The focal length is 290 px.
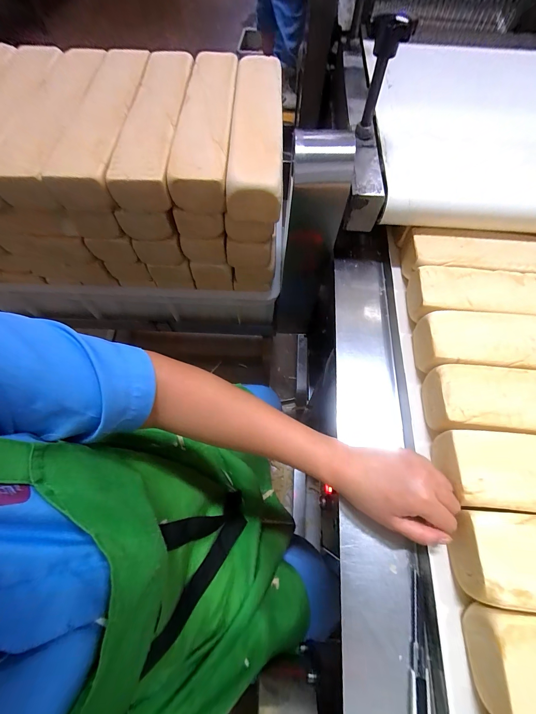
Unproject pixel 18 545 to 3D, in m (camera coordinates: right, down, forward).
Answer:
(-0.168, 0.128, 0.198)

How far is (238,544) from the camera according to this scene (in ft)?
1.586

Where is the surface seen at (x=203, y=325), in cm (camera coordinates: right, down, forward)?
(-15.3, -7.4, 69.8)

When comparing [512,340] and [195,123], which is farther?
[195,123]

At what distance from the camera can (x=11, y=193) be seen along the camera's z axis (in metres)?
0.397

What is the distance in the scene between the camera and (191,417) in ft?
1.000

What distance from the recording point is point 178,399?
0.991 ft

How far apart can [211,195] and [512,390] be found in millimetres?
446

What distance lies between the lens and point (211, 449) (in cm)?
52.5

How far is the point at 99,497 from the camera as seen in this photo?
10.08 inches

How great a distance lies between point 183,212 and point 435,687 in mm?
597

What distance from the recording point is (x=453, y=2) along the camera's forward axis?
715 millimetres

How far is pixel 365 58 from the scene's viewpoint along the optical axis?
24.57 inches

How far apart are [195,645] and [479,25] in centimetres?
146.1

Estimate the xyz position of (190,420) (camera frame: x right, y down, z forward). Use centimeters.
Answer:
(-8.1, 6.6, 30.6)

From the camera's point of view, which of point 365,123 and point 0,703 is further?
point 365,123

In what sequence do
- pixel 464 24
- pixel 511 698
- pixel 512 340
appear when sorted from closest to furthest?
1. pixel 511 698
2. pixel 512 340
3. pixel 464 24

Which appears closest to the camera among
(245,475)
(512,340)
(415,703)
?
(415,703)

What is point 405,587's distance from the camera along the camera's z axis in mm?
294

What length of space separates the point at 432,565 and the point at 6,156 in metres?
0.699

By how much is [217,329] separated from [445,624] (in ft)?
2.009

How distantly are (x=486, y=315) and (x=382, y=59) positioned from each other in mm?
352

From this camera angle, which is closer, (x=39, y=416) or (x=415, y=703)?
(x=39, y=416)
